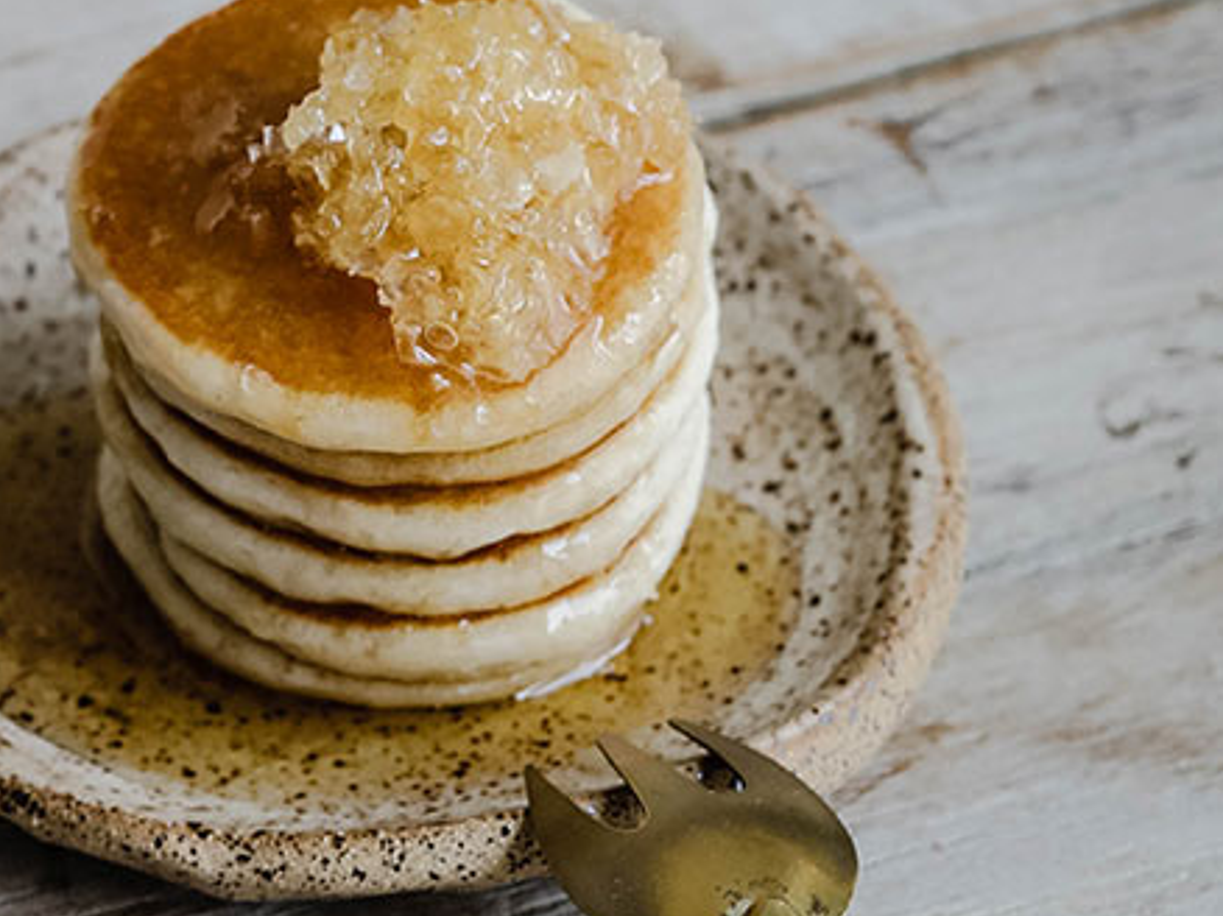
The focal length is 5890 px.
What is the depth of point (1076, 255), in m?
0.758
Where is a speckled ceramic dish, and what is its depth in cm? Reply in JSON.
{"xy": [364, 772], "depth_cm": 67.0}
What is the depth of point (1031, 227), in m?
0.762
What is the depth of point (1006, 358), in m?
0.744
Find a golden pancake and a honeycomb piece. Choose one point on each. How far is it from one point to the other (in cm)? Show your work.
Golden pancake: pixel (294, 305), depth ~ 65.1 cm
Honeycomb piece: pixel (478, 171), depth ~ 64.9 cm
Difference in the image plane ~ 2.5 cm
Depth difference = 65.1 - 64.9 = 0.2 cm
Distance = sqrt(difference in the image plane**2 + depth difference**2) = sqrt(2.5**2 + 0.2**2) = 2.5 cm
